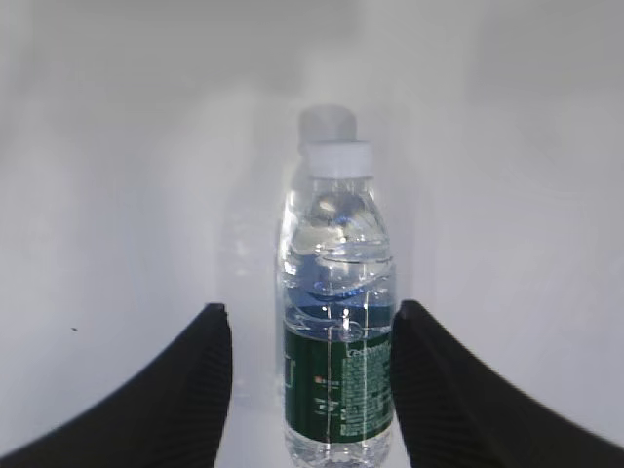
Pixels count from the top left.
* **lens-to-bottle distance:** 233 mm
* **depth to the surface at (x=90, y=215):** 262 mm
